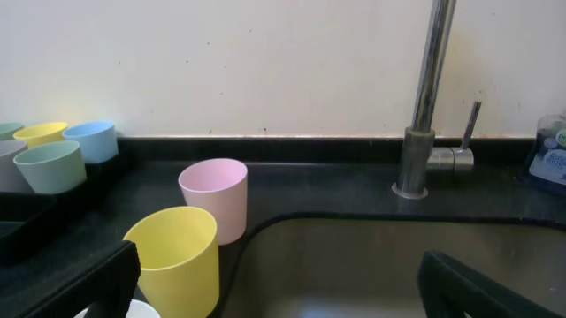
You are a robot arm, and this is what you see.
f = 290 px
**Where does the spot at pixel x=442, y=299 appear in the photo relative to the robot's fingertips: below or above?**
In the photo, the spot at pixel x=442, y=299 is below the robot's fingertips.

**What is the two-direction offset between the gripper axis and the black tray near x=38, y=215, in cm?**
Move 28.8 centimetres to the left and 14.1 centimetres down.

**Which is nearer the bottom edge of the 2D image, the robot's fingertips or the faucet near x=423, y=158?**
The robot's fingertips are nearer the bottom of the 2D image than the faucet near x=423, y=158.

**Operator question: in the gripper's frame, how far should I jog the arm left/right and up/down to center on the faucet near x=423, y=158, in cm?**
The sideways and vertical offset from the gripper's axis to the faucet near x=423, y=158 is 17.8 centimetres to the right and 9.9 centimetres down.

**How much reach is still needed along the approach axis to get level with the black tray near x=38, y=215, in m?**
I'd say 0.187 metres.

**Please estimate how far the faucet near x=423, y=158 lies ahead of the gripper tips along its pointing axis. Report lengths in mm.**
Still 261 millimetres.

